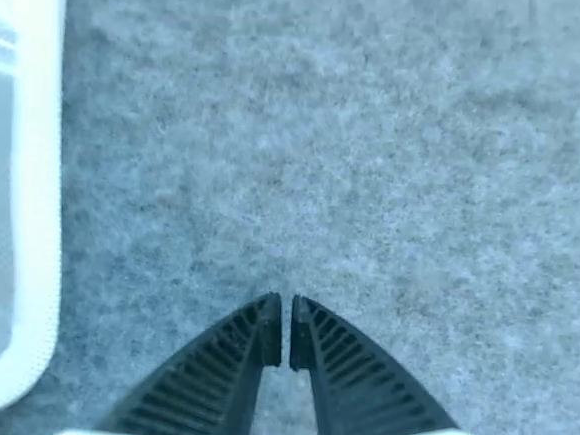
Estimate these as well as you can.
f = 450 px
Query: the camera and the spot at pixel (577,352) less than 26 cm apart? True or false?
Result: true
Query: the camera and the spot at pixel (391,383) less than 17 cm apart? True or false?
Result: true
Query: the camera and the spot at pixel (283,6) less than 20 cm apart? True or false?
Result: true
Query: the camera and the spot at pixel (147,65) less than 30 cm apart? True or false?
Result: true
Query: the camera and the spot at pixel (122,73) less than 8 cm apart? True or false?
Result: false
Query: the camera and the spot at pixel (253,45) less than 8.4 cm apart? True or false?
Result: false
